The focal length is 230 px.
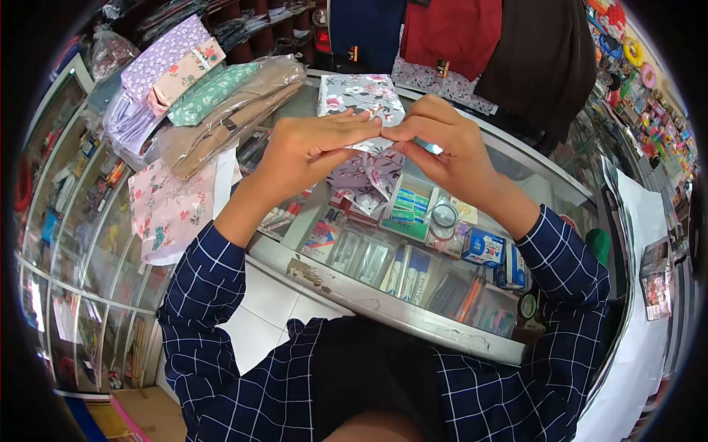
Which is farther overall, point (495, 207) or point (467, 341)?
point (467, 341)

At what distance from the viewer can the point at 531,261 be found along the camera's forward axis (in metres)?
0.188

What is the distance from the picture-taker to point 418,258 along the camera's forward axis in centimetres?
45.8

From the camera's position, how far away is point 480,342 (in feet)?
0.659

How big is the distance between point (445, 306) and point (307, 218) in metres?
0.323

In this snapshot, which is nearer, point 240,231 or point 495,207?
point 495,207

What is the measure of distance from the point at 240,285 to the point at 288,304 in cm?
104.8

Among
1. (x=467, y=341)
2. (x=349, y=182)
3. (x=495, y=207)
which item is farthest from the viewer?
(x=349, y=182)

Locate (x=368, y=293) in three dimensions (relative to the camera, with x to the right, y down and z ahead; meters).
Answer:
(0.009, 0.066, 0.224)

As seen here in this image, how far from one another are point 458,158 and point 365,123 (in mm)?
91

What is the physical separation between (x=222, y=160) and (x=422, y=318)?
1.130 ft

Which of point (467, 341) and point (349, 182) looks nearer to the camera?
point (467, 341)

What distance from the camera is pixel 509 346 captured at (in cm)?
19.5

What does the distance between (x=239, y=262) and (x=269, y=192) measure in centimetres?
8.5

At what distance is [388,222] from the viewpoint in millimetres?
473

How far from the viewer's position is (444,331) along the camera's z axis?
8.18 inches

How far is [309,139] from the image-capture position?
169mm

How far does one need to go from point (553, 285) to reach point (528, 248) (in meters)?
0.056

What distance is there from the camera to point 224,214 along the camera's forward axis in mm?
207

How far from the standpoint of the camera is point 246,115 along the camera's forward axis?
29.5 centimetres

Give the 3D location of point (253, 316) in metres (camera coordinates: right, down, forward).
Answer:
(-0.703, 0.588, 1.307)

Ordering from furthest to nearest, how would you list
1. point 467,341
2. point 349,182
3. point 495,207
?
point 349,182, point 467,341, point 495,207

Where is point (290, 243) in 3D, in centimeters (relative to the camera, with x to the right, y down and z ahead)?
(-7.9, 1.7, 25.2)
